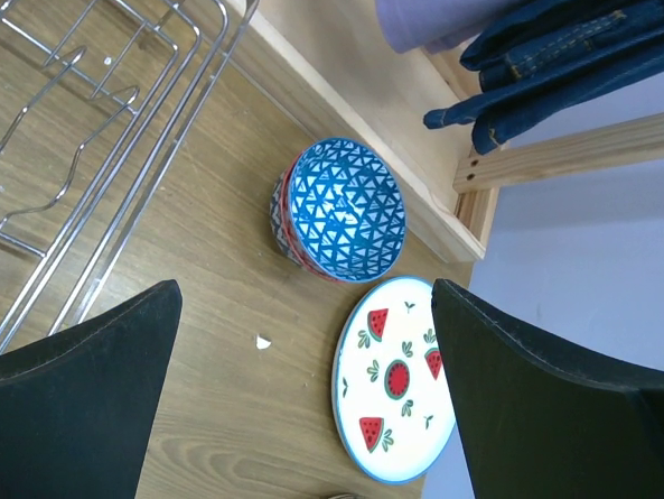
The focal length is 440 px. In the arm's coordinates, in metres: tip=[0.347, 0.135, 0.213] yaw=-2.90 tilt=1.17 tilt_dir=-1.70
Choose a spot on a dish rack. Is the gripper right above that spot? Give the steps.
Dish rack: pixel (91, 67)
Going straight down, the gripper lands at: (121, 299)
Offset right in the image ≈ -0.031 m
Offset up in the image ≈ 0.158 m
Image right, in the arm's axes = (cos(yaw), sin(yaw)) = (cos(-2.90), sin(-2.90)) = (-0.971, -0.239)
Image up, in the arm's axes = (-sin(yaw), cos(yaw)) = (0.239, -0.971)
Move = offset right × image right + offset up × image up = -0.031 × (-0.971, -0.239) + 0.158 × (0.239, -0.971) = (0.068, -0.146) m
Target = tip + move = (0.347, 0.135) + (0.068, -0.146) = (0.415, -0.011) m
Length of the move = √(0.068² + (-0.146)²) = 0.161 m
Lined up (within 0.02 m)? 0.161 ≥ 0.02, so no
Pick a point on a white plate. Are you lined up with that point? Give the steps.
White plate: pixel (394, 421)
Going straight down, the gripper lands at: (121, 299)
Offset right in the image ≈ 0.274 m
Offset up in the image ≈ -0.124 m
Image right, in the arm's axes = (cos(yaw), sin(yaw)) = (cos(-2.90), sin(-2.90)) = (-0.971, -0.239)
Image up, in the arm's axes = (-sin(yaw), cos(yaw)) = (0.239, -0.971)
Move = offset right × image right + offset up × image up = 0.274 × (-0.971, -0.239) + (-0.124) × (0.239, -0.971) = (-0.296, 0.055) m
Target = tip + move = (0.347, 0.135) + (-0.296, 0.055) = (0.051, 0.190) m
Length of the move = √((-0.296)² + 0.055²) = 0.301 m
Lined up (within 0.02 m)? 0.301 ≥ 0.02, so no
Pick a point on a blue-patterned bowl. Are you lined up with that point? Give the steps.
Blue-patterned bowl: pixel (347, 215)
Going straight down, the gripper lands at: (121, 299)
Offset right in the image ≈ 0.185 m
Offset up in the image ≈ 0.076 m
Image right, in the arm's axes = (cos(yaw), sin(yaw)) = (cos(-2.90), sin(-2.90)) = (-0.971, -0.239)
Image up, in the arm's axes = (-sin(yaw), cos(yaw)) = (0.239, -0.971)
Move = offset right × image right + offset up × image up = 0.185 × (-0.971, -0.239) + 0.076 × (0.239, -0.971) = (-0.161, -0.118) m
Target = tip + move = (0.347, 0.135) + (-0.161, -0.118) = (0.186, 0.017) m
Length of the move = √((-0.161)² + (-0.118)²) = 0.200 m
Lined up (within 0.02 m)? 0.200 ≥ 0.02, so no
